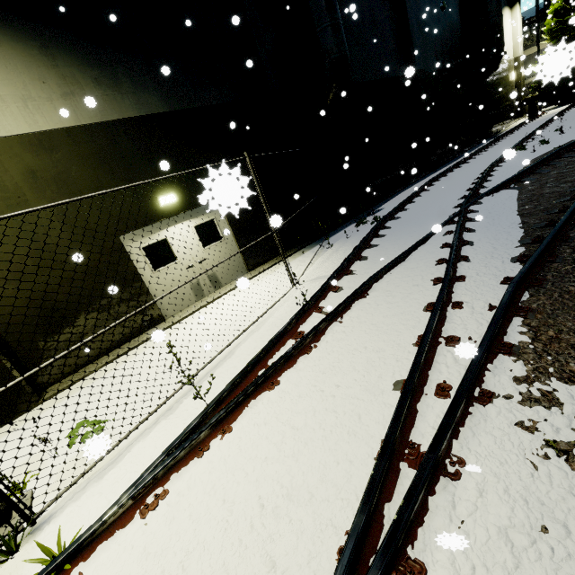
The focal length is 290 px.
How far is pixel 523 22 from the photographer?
87.3 feet

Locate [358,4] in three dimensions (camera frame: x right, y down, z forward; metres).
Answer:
(3.05, -12.05, 12.26)

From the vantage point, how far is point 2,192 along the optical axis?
5.81 metres

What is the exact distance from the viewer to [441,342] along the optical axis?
3.28m

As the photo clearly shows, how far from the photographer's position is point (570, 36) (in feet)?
74.4

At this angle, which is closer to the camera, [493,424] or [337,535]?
[337,535]

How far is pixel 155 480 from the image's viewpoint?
2809 millimetres

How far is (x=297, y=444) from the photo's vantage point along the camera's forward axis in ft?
9.07

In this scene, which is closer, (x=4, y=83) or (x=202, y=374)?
(x=202, y=374)

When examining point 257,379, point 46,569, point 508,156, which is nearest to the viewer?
point 46,569

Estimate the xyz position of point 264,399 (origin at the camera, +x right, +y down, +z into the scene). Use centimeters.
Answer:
(-28, 135, 347)

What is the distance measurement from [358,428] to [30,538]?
3.50 meters

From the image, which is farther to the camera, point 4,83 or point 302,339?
point 4,83

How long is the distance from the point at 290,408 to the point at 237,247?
690 cm

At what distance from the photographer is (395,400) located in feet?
9.17

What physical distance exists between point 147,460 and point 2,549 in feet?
4.48

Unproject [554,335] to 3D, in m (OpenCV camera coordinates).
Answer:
(2.73, 0.49, 2.94)

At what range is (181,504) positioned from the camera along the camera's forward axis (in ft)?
8.57

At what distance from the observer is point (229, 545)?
7.06ft

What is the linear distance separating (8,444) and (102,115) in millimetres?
7035

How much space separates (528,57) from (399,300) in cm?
3826

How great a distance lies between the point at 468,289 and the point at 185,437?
4.09 meters

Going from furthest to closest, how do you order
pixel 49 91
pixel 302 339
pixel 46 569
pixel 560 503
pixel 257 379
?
pixel 49 91
pixel 302 339
pixel 257 379
pixel 46 569
pixel 560 503
